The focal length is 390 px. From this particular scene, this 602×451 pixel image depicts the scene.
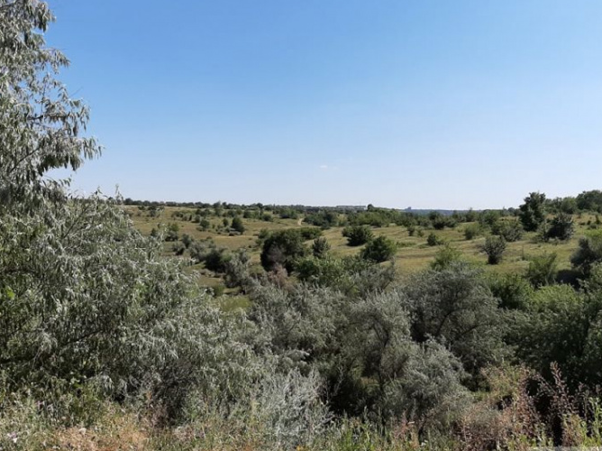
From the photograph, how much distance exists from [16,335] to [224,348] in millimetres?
3695

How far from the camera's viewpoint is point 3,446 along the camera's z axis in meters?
2.93

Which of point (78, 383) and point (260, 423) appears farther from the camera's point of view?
point (78, 383)

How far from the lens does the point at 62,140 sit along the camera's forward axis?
4.43 meters

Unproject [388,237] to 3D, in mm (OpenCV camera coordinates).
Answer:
(12937, 1816, 56445)

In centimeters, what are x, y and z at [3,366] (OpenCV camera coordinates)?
(-401, 191, 532)

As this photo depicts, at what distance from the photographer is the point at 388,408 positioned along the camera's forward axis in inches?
437

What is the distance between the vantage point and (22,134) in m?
4.20

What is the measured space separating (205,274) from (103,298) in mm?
41027

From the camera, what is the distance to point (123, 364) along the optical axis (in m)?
6.31

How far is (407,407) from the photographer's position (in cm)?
1039

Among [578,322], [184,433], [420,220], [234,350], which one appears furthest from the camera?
[420,220]

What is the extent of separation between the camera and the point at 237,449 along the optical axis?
2906mm

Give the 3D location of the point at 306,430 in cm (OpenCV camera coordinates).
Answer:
(8, 272, 508)

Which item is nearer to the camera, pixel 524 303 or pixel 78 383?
pixel 78 383

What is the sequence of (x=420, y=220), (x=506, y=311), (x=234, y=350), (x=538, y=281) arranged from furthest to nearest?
1. (x=420, y=220)
2. (x=538, y=281)
3. (x=506, y=311)
4. (x=234, y=350)

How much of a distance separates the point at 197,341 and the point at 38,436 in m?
4.30

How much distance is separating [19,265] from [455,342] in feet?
51.4

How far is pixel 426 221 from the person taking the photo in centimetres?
7316

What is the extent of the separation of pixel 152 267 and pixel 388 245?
38.5 meters

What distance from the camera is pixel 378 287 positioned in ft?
73.9

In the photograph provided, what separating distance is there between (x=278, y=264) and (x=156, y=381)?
1354 inches

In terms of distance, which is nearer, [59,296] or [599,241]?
[59,296]
